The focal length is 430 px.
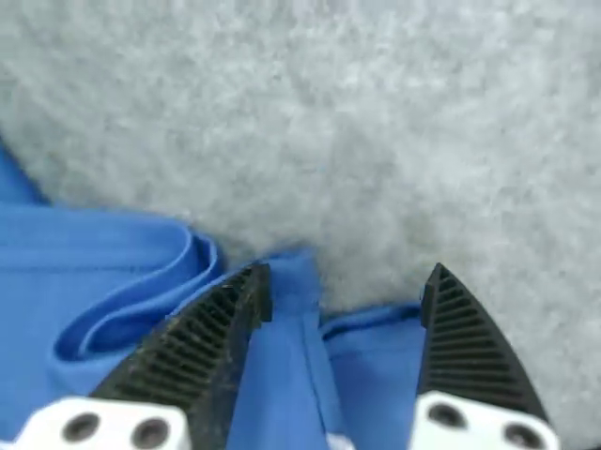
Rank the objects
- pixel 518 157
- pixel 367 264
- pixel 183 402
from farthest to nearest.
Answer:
pixel 367 264 → pixel 518 157 → pixel 183 402

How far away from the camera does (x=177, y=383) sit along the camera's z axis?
0.283 ft

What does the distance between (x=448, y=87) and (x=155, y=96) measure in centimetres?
7.1

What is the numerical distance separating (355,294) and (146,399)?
0.243 feet

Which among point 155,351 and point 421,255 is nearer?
point 155,351

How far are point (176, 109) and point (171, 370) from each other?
63 millimetres

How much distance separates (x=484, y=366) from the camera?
8.9 centimetres

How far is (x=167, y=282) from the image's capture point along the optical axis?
0.123m

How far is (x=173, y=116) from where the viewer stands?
0.110 meters

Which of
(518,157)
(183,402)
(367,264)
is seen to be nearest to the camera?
(183,402)

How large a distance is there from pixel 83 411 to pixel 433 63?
0.329ft

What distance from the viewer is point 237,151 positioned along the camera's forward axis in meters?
0.114

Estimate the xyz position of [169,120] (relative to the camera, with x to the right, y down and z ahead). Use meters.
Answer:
(-0.033, -0.026, 0.111)

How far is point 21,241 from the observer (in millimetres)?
127

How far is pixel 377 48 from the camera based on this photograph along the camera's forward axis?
97mm

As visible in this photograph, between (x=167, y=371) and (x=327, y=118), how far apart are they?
0.069m

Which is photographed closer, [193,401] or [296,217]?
[193,401]

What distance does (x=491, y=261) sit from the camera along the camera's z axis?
127mm

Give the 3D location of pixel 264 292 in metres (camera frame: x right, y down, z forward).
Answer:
(-0.009, 0.021, 0.125)

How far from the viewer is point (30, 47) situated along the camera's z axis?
0.338 feet

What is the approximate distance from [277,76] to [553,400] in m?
0.155

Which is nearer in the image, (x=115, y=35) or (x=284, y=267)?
(x=115, y=35)

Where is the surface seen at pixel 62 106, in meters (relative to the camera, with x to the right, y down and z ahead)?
(-0.060, -0.029, 0.111)
